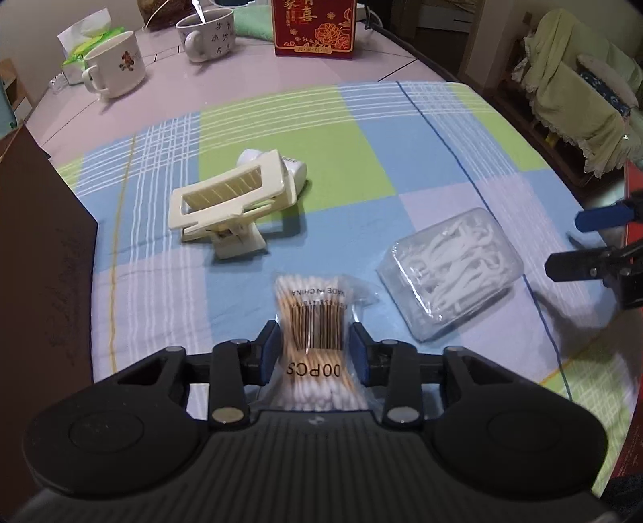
- Which one's nearer, the cream clip @ (228,200) or the red carton @ (314,24)?
- the cream clip
- distance camera the spot at (321,38)
- 12.4 in
- So how far away from us is the small white bottle @ (295,167) in this picture?
- 7.8 in
- What's the distance to the checked cloth @ (261,112) from the camera position?
- 10.7 in
- Under 1 in from the camera, the spot at (304,415)? Yes or no?
- no
- quick q: the spot at (400,64) farther from cam than the spot at (324,184)? Yes or no?
- yes
- Tell me the distance from the viewpoint to the spot at (451,224).
- 7.0 in
